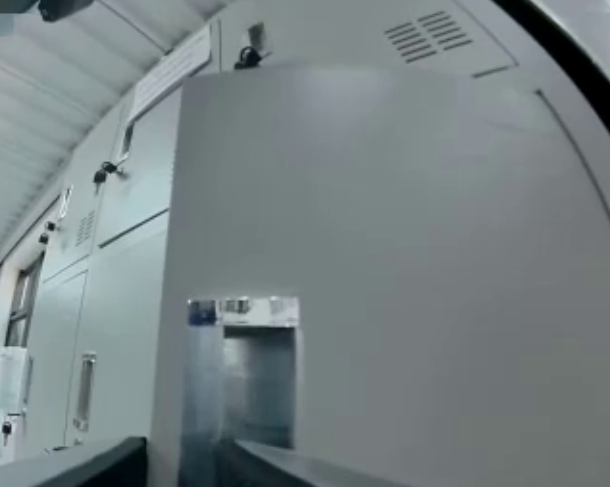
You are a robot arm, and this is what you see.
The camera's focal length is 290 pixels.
What is the distance between the camera and the surface at 358,439?
~4.3 inches.
Let me know the depth of the surface at 114,193.
~16.9 inches.
Say which is more distant from the camera: the surface at 141,166 or the surface at 272,341.
The surface at 141,166.
Looking at this photo, what's the depth of the surface at 220,268?
~4.8 inches.
Tell me the distance from the camera to the surface at 274,355.
~4.5 inches.
Please report the distance between the lens and the surface at 66,289.
~15.8 inches.
